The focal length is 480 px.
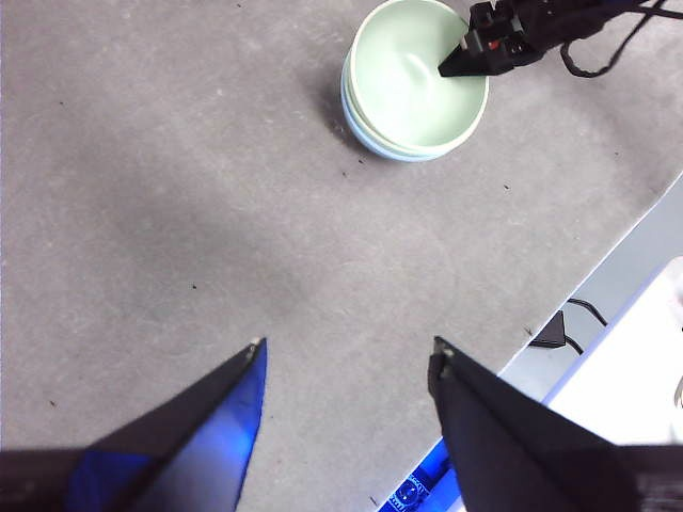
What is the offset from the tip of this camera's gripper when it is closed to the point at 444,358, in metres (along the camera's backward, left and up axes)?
(0.017, -0.023, 0.002)

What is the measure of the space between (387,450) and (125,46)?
19.61 inches

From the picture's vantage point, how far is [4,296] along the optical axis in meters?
0.427

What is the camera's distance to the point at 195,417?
8.7 centimetres

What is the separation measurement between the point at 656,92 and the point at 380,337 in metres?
0.500

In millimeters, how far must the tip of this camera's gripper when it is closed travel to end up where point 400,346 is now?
342

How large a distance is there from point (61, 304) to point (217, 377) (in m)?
0.397

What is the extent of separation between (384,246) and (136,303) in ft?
0.794

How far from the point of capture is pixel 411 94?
0.507m

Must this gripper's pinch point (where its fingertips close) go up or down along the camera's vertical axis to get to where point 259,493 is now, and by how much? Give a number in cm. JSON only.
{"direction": "down", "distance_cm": 17.1}

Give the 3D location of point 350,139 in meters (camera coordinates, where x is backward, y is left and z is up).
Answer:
(-0.534, -0.001, 0.130)

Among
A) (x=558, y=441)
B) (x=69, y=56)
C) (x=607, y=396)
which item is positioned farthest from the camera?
(x=69, y=56)

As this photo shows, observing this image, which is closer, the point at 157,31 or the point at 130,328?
the point at 130,328

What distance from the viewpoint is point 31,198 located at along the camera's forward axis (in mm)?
459

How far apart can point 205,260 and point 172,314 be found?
58 millimetres

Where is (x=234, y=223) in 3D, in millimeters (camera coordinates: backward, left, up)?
(-481, 114, 33)

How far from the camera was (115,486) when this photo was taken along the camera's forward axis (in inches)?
2.43

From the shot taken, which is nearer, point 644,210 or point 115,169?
point 115,169

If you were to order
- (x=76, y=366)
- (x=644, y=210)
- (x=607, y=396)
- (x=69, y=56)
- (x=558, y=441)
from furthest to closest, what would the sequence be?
(x=644, y=210), (x=69, y=56), (x=607, y=396), (x=76, y=366), (x=558, y=441)

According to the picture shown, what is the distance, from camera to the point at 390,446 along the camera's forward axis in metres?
0.435

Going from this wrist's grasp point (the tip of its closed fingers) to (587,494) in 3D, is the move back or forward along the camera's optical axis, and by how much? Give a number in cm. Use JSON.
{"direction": "back", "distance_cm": 7.0}

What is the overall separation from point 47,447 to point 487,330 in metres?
0.401

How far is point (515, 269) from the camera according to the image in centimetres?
51.3

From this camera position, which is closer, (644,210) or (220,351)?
(220,351)

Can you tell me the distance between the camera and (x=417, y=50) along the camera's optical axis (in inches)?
19.70

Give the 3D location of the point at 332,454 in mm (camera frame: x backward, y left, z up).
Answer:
(-425, 15, -174)

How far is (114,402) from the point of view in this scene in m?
0.411
